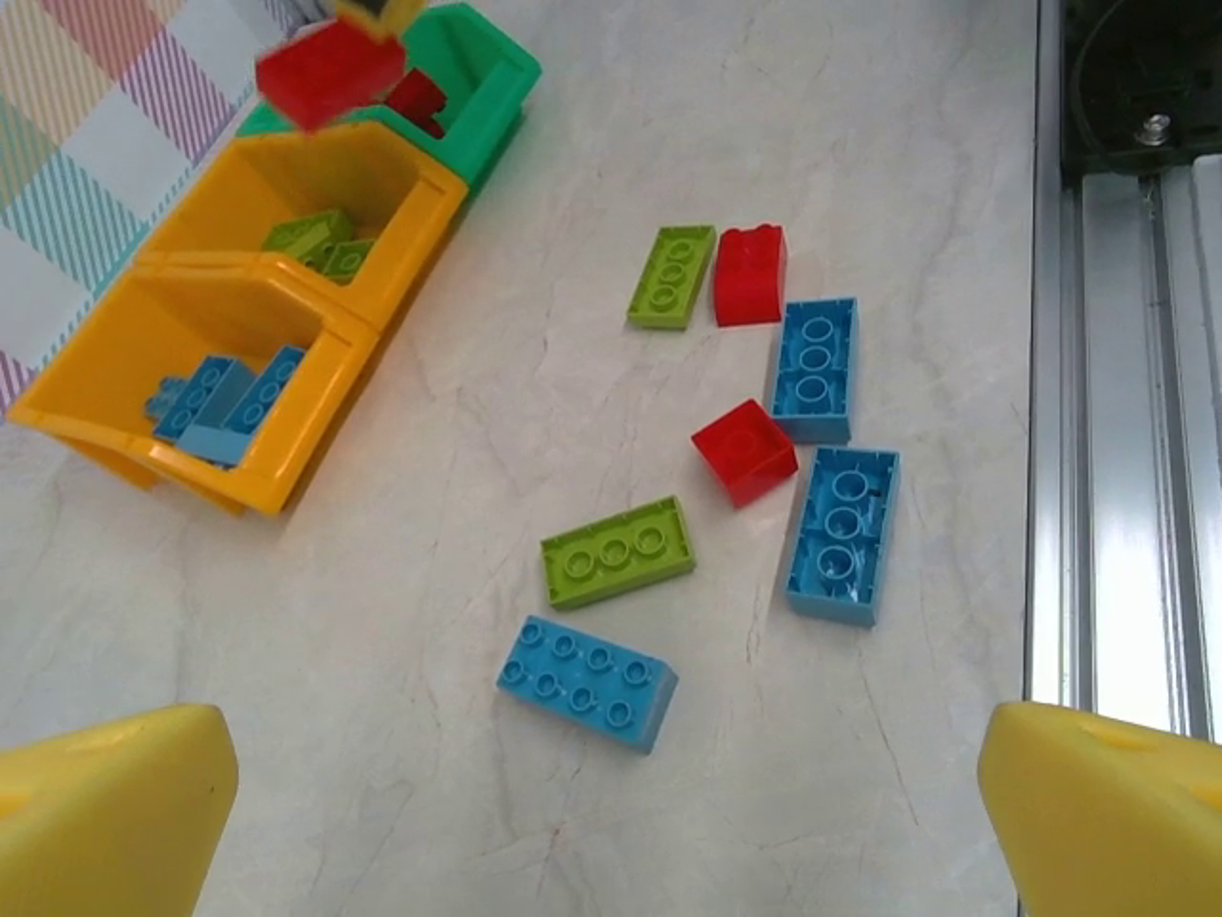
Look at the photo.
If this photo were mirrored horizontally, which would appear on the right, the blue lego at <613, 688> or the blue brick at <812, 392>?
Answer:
the blue lego
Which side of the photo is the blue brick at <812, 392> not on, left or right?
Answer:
left
